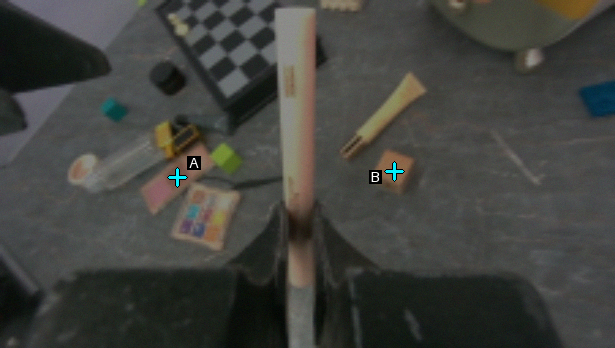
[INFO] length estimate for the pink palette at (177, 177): 108 millimetres
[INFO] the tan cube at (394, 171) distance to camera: 305 millimetres
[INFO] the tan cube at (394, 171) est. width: 35 millimetres
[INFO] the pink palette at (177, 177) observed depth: 414 millimetres
